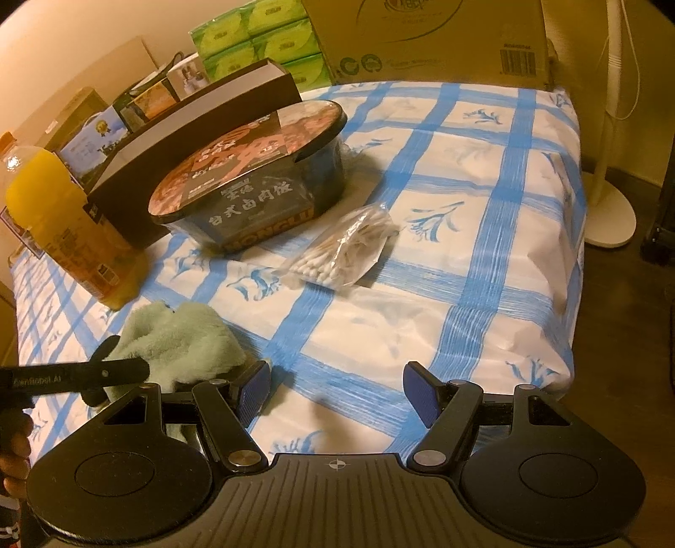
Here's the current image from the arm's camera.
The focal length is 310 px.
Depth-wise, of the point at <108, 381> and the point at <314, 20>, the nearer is the point at <108, 381>.
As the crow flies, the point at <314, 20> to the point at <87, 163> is 83.3cm.
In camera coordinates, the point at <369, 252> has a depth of 23.6cm.
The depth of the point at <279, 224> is 29.1cm.
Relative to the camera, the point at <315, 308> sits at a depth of 24.1cm.
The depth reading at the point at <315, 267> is 23.2cm.
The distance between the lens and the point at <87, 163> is 72.2cm.
